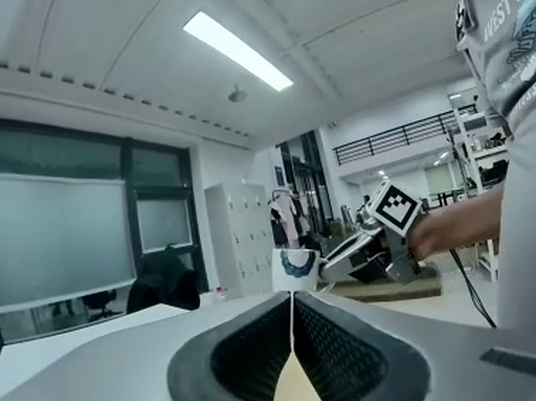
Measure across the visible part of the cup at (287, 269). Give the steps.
Real size ≈ 7.4 cm
Edge pixels: (271, 269), (318, 269)
Size in pixels = 318 − 271 = 47 px
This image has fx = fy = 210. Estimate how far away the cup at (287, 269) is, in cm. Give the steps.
Distance from the camera = focal length × real size / size in pixels = 210 × 7.4 / 47 = 33.1 cm
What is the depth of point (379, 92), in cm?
296.6
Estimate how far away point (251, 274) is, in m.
2.821
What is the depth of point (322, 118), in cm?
344.6
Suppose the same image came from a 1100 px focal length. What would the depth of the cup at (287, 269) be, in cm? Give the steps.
Distance from the camera = focal length × real size / size in pixels = 1100 × 7.4 / 47 = 173.2 cm
